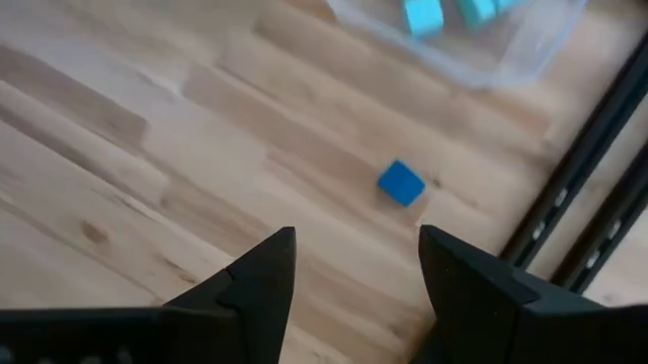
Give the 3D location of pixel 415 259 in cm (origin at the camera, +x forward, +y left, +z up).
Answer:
(34.7, -9.1, -8.1)

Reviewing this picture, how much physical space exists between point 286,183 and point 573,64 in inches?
11.96

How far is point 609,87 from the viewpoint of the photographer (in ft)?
0.998

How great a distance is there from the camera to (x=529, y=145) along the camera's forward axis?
1.053 ft

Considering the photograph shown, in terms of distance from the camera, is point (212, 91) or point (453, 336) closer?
point (453, 336)

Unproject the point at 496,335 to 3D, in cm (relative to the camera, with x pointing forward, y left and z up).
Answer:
(6.5, -3.3, -3.0)

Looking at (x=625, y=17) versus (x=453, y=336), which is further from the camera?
(x=625, y=17)

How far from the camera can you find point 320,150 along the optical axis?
0.346 metres

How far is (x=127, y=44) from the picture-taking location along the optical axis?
35.7 cm

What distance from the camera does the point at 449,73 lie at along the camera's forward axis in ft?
1.070

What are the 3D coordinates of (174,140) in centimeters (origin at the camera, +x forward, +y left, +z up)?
(36.2, 17.2, 4.8)

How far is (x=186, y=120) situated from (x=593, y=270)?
1.431ft

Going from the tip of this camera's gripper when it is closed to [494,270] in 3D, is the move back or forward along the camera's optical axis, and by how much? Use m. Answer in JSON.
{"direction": "back", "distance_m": 0.037}

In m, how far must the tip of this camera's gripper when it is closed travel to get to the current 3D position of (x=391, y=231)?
0.246

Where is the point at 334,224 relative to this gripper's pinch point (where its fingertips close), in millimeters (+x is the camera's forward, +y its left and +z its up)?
(243, 6, -27)

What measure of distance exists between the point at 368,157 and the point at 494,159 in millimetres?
127

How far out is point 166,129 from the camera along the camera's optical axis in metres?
0.362

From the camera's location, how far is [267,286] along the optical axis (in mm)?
74

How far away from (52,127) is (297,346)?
0.380 m

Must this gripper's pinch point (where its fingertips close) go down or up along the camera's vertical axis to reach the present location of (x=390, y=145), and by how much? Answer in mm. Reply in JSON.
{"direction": "up", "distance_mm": 58}

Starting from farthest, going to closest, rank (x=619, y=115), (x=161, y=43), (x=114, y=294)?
(x=114, y=294), (x=161, y=43), (x=619, y=115)

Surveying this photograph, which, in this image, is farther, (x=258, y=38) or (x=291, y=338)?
(x=291, y=338)

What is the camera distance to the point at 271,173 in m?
0.354

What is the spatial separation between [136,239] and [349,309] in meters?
0.259

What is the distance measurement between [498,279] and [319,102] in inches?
11.70

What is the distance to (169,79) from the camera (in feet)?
1.166

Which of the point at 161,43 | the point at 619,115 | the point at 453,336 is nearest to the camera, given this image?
the point at 453,336
